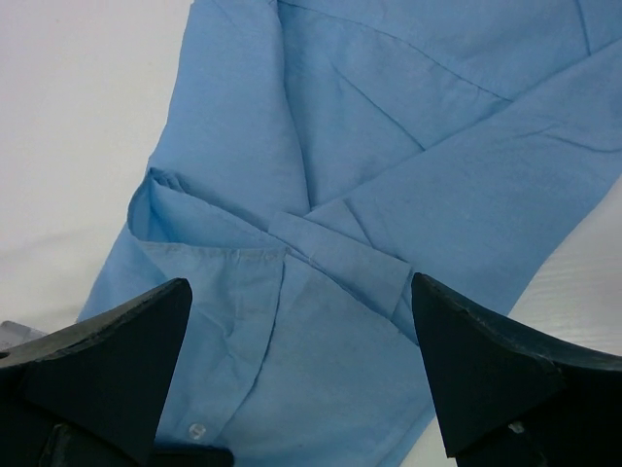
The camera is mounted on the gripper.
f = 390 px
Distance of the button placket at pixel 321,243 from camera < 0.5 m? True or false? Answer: true
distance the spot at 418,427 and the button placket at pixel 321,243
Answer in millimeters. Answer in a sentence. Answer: The Euclidean distance from the spot at 418,427 to the button placket at pixel 321,243 measures 136 mm.
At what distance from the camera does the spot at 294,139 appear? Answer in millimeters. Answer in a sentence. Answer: Seen from the camera, the spot at 294,139 lies at a depth of 277 mm.
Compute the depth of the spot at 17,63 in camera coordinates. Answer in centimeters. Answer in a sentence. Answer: In this image, the depth of the spot at 17,63 is roughly 35.8 cm.
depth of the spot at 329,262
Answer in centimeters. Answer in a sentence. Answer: The estimated depth of the spot at 329,262 from the camera is 26.8 cm.
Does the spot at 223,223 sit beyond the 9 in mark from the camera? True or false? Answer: true
